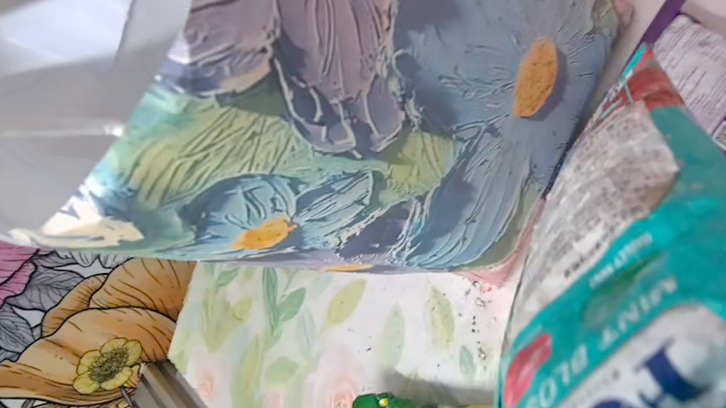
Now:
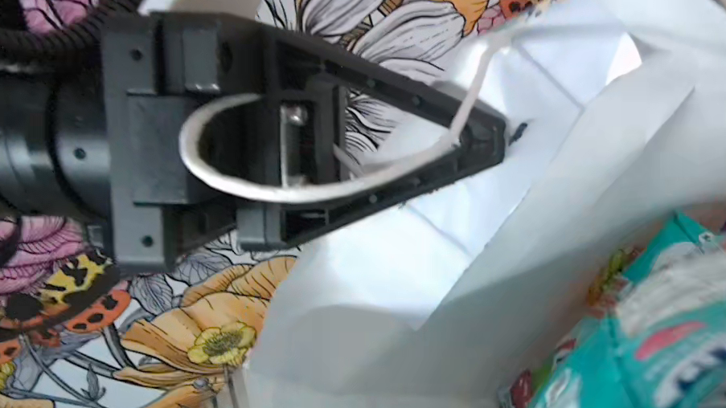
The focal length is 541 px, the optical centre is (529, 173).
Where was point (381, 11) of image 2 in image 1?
out of view
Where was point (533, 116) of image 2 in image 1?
out of view
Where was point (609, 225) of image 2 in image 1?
out of view
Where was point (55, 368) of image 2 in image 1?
out of view
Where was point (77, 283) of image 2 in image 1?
out of view
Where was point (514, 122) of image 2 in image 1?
out of view
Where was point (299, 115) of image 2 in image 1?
out of view
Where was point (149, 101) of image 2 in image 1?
out of view
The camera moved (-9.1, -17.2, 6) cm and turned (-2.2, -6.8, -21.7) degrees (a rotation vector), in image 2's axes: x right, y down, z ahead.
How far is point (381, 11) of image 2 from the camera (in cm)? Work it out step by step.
Match in image 1: out of view, so can't triangulate
Depth by eye ≈ 50.4 cm
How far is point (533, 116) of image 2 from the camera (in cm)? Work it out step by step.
Match in image 1: out of view, so can't triangulate
Depth by eye ≈ 19.0 cm
